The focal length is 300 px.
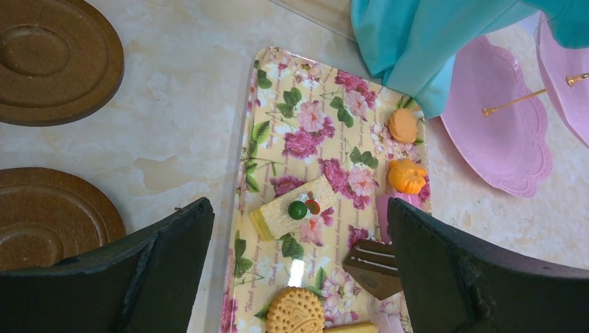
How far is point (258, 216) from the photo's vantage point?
232 millimetres

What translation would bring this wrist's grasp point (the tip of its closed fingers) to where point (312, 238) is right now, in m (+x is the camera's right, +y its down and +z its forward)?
(0.012, 0.045, 0.118)

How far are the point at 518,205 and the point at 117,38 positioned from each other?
0.521m

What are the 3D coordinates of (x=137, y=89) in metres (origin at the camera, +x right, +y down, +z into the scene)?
(-0.130, -0.062, 0.240)

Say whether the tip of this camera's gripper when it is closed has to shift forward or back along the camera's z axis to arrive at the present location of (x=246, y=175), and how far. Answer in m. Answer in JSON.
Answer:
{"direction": "forward", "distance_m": 0.108}

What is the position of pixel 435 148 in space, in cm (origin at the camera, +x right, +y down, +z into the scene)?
(17.3, -2.3, 38.0)

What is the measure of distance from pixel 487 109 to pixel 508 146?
66 mm

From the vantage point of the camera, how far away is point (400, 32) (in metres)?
0.316

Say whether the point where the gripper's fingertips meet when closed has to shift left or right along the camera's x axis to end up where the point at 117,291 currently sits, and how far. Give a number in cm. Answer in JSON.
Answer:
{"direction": "left", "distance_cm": 4.4}

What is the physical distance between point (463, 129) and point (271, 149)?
28.7cm

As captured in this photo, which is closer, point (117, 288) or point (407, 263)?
point (117, 288)

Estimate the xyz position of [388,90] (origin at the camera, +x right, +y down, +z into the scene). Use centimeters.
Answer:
(10.3, -8.8, 34.6)

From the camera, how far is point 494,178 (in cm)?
40.5

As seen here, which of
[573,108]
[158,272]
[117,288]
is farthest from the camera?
[573,108]

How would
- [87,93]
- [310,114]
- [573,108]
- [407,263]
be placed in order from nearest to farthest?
[407,263] < [87,93] < [310,114] < [573,108]

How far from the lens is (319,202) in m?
0.239

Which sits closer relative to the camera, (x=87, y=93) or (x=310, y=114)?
(x=87, y=93)

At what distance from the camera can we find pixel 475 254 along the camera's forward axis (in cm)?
7.9

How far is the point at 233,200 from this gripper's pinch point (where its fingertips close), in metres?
0.115

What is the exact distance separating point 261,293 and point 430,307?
0.164m

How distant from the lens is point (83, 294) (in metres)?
0.061

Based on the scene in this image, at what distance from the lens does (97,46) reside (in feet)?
0.739

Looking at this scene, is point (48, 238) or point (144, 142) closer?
point (48, 238)

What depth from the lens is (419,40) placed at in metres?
0.258

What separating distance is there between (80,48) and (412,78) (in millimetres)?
290

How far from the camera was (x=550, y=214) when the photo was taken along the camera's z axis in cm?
45.7

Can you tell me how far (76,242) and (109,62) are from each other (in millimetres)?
133
